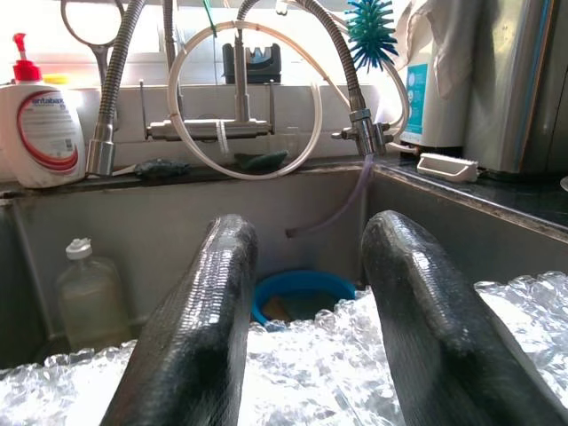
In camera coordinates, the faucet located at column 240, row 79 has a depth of 51.0 cm.
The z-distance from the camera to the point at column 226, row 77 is 54.7 cm.
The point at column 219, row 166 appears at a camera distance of 50.2 cm.
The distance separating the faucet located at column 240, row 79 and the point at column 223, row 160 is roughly 12.0 cm.
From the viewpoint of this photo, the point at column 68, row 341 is 50.2 cm away.
